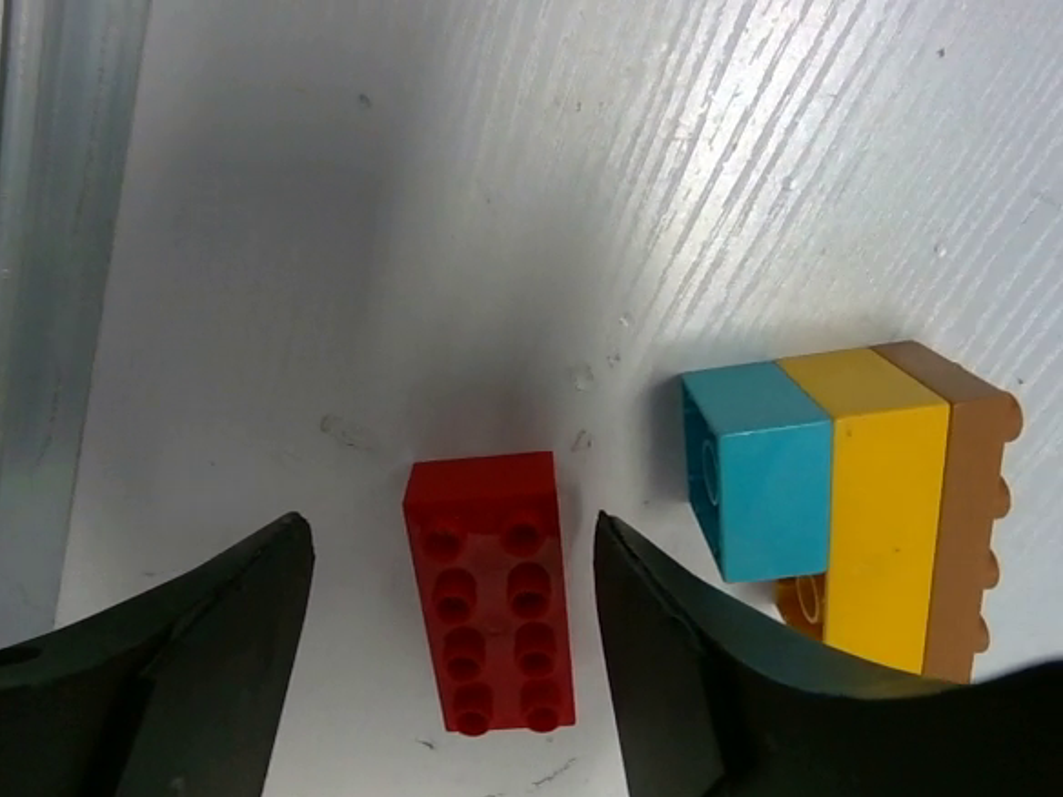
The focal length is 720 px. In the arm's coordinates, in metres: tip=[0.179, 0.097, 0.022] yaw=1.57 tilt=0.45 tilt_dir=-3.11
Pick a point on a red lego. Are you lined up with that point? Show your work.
Red lego: at (477, 514)
Where the gripper would land: (450, 526)
Offset right in the picture ≈ 0.006 m
Offset up in the picture ≈ 0.005 m
Picture right, in the arm's axes = (cos(yaw), sin(yaw)) = (cos(1.57), sin(1.57)) = (0.001, 1.000)
Picture up, in the arm's axes = (-sin(yaw), cos(yaw)) = (-1.000, 0.001)
Move = offset right · picture right + offset up · picture up = 0.006 · (0.001, 1.000) + 0.005 · (-1.000, 0.001) = (-0.005, 0.006) m
Goal = tip + move = (0.179, 0.097) + (-0.005, 0.006) = (0.174, 0.103) m
Length of the move = √((-0.005)² + 0.006²) = 0.008 m
Lined up (within 0.02 m)? 0.008 < 0.02, so yes
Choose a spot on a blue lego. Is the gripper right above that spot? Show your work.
Blue lego: at (758, 432)
Where the gripper would land: (450, 526)
Offset right in the picture ≈ 0.054 m
Offset up in the picture ≈ 0.029 m
Picture right, in the arm's axes = (cos(yaw), sin(yaw)) = (cos(1.57), sin(1.57)) = (0.001, 1.000)
Picture up, in the arm's axes = (-sin(yaw), cos(yaw)) = (-1.000, 0.001)
Move = offset right · picture right + offset up · picture up = 0.054 · (0.001, 1.000) + 0.029 · (-1.000, 0.001) = (-0.029, 0.054) m
Goal = tip + move = (0.179, 0.097) + (-0.029, 0.054) = (0.150, 0.151) m
Length of the move = √((-0.029)² + 0.054²) = 0.061 m
Lined up (within 0.02 m)? 0.061 ≥ 0.02, so no
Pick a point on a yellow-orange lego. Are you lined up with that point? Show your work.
Yellow-orange lego: at (890, 423)
Where the gripper would land: (450, 526)
Offset right in the picture ≈ 0.076 m
Offset up in the picture ≈ 0.031 m
Picture right, in the arm's axes = (cos(yaw), sin(yaw)) = (cos(1.57), sin(1.57)) = (0.001, 1.000)
Picture up, in the arm's axes = (-sin(yaw), cos(yaw)) = (-1.000, 0.001)
Move = offset right · picture right + offset up · picture up = 0.076 · (0.001, 1.000) + 0.031 · (-1.000, 0.001) = (-0.031, 0.076) m
Goal = tip + move = (0.179, 0.097) + (-0.031, 0.076) = (0.148, 0.173) m
Length of the move = √((-0.031)² + 0.076²) = 0.082 m
Lined up (within 0.02 m)? 0.082 ≥ 0.02, so no
